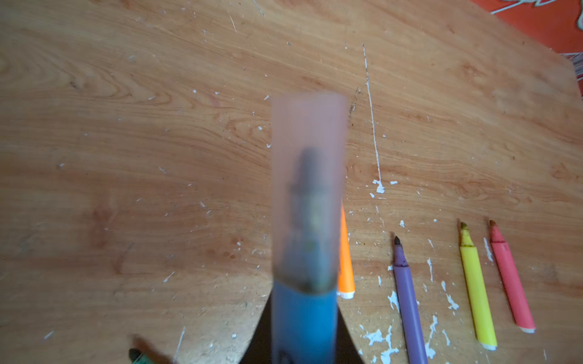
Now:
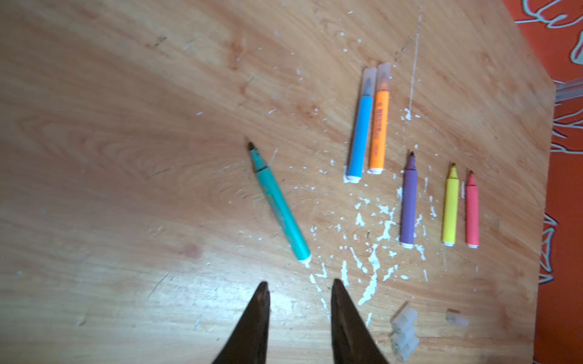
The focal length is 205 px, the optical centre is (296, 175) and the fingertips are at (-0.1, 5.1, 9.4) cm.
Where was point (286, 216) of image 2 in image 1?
out of view
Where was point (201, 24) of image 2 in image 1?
[42, 207]
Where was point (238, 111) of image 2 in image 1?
[114, 302]
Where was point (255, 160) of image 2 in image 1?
out of view
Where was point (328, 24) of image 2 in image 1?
[237, 124]
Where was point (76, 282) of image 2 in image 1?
out of view
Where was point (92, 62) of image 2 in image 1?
out of view
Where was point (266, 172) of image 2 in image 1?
out of view
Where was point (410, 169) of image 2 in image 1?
[399, 265]
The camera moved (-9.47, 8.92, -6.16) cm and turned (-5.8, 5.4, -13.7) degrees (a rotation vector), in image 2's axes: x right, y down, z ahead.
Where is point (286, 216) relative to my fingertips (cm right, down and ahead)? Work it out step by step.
Match in image 1: out of view, so can't triangulate
Estimated depth: about 19.6 cm
Right of the camera: about -0.9 cm
Down from the camera: about 3.7 cm
Offset = (right, down, depth) - fingertips = (-0.9, 3.7, 19.6) - (-0.1, 5.1, 9.4) = (-0.8, -1.4, 10.2) cm
If I closed now, would that point be between the fingertips? no
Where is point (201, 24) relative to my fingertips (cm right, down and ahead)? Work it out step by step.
Match in image 1: (42, 207)
Lens distortion: small
With the camera's turn undone = (42, 207) rotated by (5.8, -5.4, 13.7) degrees = (-13, 117)
Disparity in x = -13 - 201 = -214 px
Pixels from centre = -13 - 296 = -309 px
Depth = (focal length * move right - pixels from centre * move ahead) / disparity = (205 * (-9.47) - (-309) * (-6.16)) / (-214) = (-1941.35 - 1903.44) / (-214) = -3844.79 / (-214) = 18.0 cm
Right of the camera: about -8.4 cm
Down from the camera: about -12.4 cm
Offset = (right, down, depth) - fingertips = (-8.4, -12.4, 18.0) - (-0.1, 5.1, 9.4) = (-8.3, -17.5, 8.6) cm
If I closed now, would that point be between the fingertips? no
